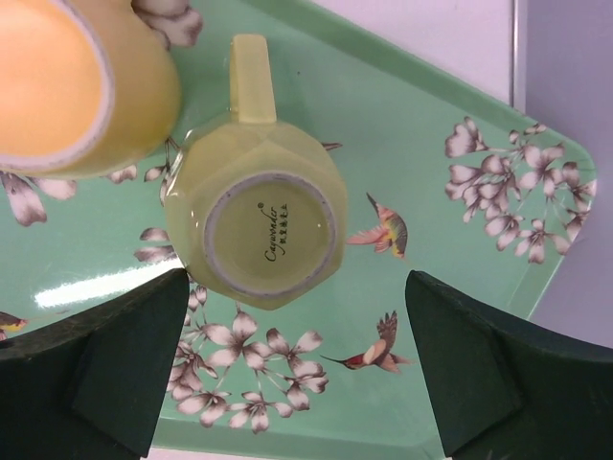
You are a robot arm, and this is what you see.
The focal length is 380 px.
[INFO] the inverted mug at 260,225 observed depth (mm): 131
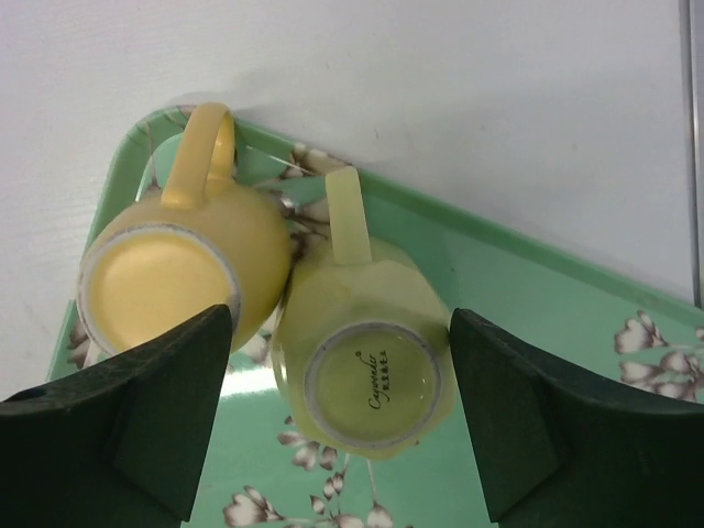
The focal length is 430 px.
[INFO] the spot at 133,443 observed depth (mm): 81
